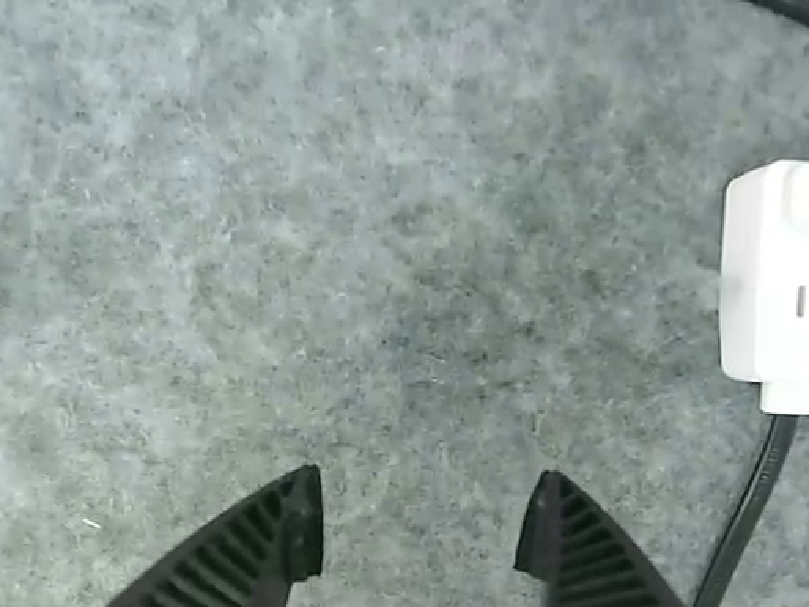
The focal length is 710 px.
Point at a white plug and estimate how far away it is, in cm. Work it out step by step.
Location: (797, 244)
Endpoints: (795, 162), (795, 414)
Size in the image = 414 - 162 = 252 px
Real size ≈ 5.7 cm
Depth = focal length × real size / size in the image = 710 × 5.7 / 252 = 16.1 cm
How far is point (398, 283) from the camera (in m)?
0.174
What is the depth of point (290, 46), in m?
0.173
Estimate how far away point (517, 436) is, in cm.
17.5
